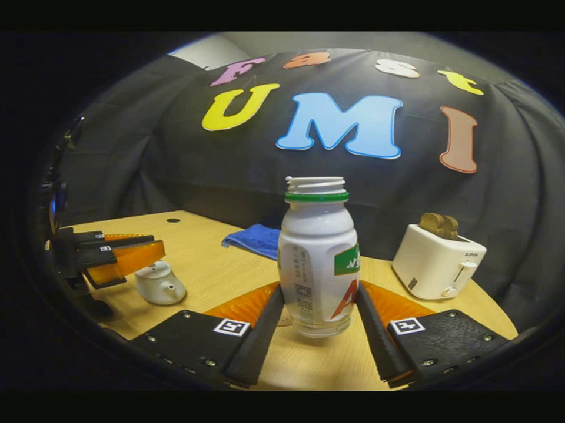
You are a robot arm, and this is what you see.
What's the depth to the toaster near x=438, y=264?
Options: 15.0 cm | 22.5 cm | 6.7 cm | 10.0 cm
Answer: 22.5 cm
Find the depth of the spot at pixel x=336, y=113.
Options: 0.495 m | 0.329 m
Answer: 0.495 m
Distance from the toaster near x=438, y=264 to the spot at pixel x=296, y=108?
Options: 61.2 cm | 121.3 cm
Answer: 61.2 cm
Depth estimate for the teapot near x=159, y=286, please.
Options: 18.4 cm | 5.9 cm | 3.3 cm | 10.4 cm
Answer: 18.4 cm
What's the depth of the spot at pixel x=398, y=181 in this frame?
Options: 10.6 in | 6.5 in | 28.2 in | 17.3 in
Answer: 17.3 in
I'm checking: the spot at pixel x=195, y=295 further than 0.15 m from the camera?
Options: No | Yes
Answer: Yes
